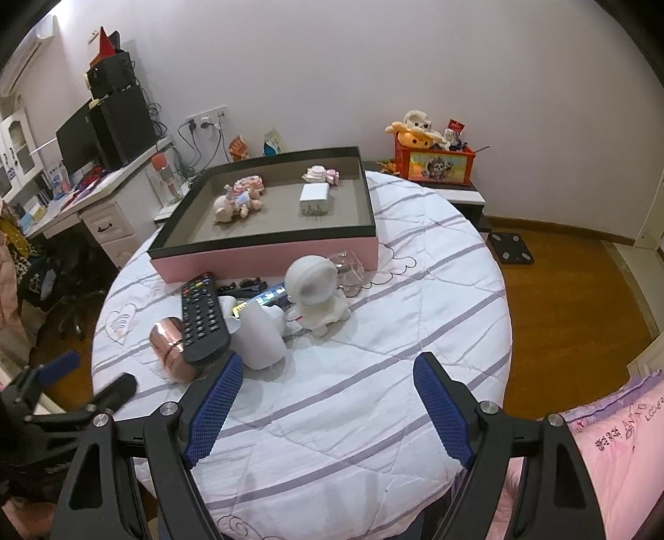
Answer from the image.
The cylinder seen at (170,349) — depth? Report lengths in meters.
0.194 meters
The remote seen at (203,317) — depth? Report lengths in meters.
0.210 meters
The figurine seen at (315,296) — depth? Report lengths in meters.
0.212 meters
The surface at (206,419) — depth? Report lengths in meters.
0.070 meters
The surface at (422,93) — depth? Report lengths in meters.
0.942 meters
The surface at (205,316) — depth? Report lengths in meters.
0.211 meters
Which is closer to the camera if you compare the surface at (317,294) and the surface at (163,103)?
the surface at (317,294)
